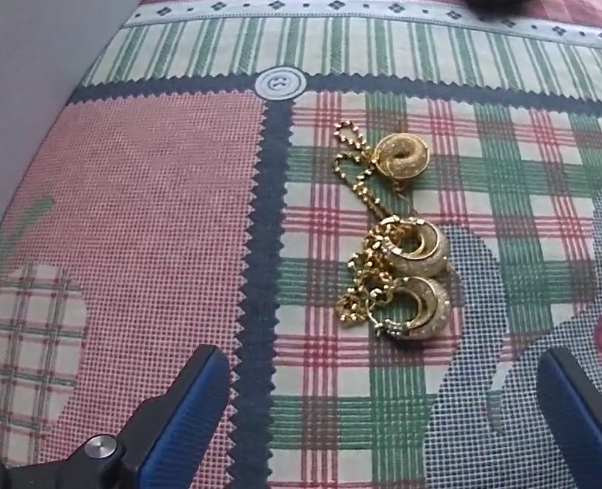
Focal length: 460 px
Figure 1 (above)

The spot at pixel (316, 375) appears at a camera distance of 0.147 metres.
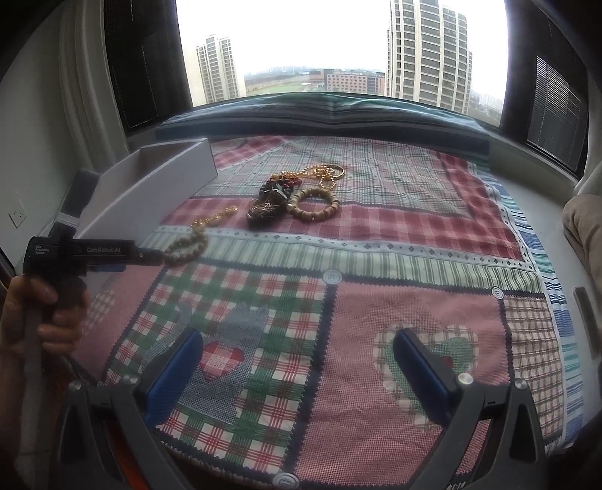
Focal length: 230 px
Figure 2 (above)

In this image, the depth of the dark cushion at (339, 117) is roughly 0.569 metres.
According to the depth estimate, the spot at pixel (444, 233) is 0.326 metres from the camera.
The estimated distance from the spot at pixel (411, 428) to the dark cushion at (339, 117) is 0.704 metres.
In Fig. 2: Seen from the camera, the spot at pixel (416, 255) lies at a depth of 0.294 metres.
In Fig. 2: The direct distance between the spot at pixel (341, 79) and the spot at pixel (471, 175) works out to 0.534 metres.
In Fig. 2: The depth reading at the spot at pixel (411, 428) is 0.153 metres.
